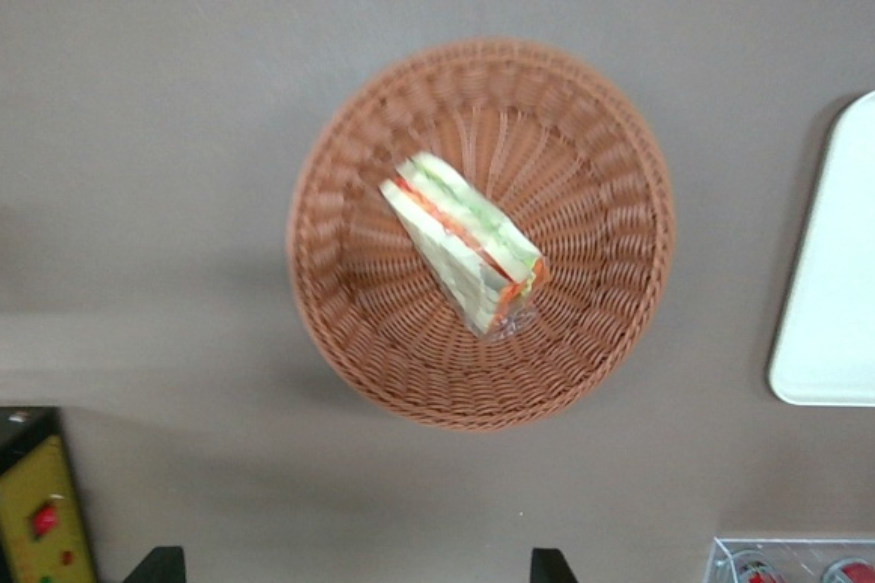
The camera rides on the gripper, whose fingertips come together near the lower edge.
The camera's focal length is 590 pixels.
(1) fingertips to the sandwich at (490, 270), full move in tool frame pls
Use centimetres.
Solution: 7 to the right, 8 up, 23 forward
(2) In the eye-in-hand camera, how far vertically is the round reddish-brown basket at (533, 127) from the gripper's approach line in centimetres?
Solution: 19 up
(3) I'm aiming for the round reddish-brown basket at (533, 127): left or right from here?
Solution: right
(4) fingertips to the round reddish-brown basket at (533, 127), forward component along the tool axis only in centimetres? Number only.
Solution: 32
